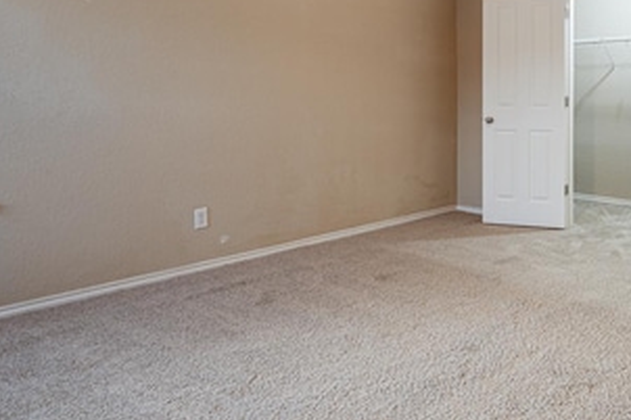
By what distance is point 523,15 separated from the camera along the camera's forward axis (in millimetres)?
4611

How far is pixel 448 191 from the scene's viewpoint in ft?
18.3

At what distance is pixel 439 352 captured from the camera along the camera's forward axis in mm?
2650

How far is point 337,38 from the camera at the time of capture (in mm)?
4581

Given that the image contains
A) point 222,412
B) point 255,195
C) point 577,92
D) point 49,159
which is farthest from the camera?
point 577,92

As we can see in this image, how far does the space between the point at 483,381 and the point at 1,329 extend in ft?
7.60

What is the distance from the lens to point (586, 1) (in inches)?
227

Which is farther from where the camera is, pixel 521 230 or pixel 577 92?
pixel 577 92

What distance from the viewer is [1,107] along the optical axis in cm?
335

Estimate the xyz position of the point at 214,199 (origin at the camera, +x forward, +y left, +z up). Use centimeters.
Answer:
(415, 61, 9)

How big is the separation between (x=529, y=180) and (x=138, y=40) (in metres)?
3.10

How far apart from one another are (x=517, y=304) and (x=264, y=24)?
249cm

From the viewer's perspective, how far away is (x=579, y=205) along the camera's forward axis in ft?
18.7

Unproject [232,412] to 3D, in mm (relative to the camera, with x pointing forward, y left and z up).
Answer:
(2343, 254, -685)

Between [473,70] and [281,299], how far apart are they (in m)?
2.99

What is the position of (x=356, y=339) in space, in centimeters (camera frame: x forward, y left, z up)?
(287, -21, -57)

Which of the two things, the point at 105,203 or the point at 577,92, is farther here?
the point at 577,92

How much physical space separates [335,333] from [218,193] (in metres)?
1.55

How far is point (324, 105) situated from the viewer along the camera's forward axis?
15.1ft

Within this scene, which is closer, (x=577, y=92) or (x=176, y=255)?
(x=176, y=255)

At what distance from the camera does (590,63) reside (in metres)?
5.86

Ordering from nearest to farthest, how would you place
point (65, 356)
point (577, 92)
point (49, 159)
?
point (65, 356), point (49, 159), point (577, 92)

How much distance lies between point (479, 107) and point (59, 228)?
3437 mm
